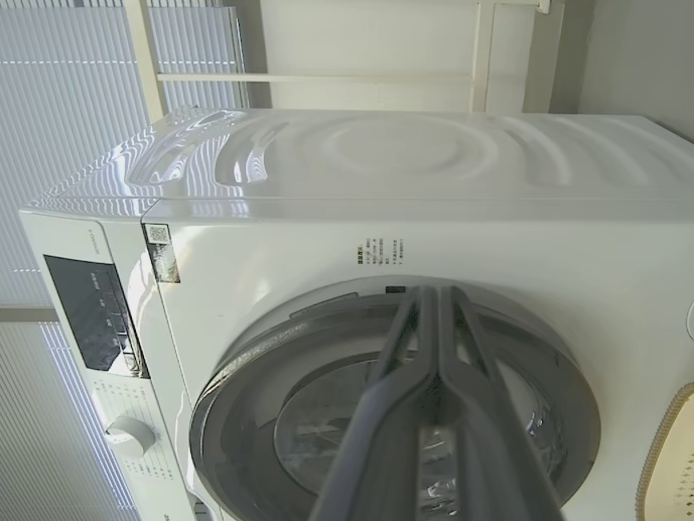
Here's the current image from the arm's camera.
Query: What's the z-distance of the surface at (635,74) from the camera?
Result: approximately 820 mm
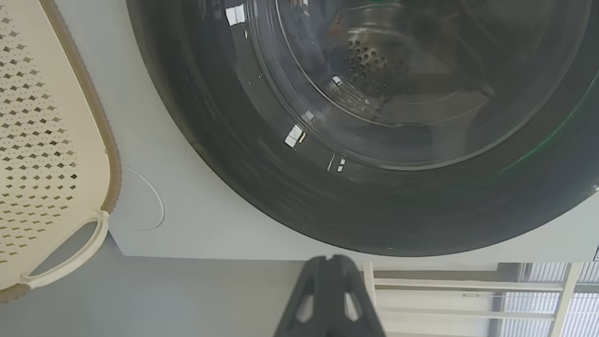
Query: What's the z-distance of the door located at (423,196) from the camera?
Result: approximately 397 mm
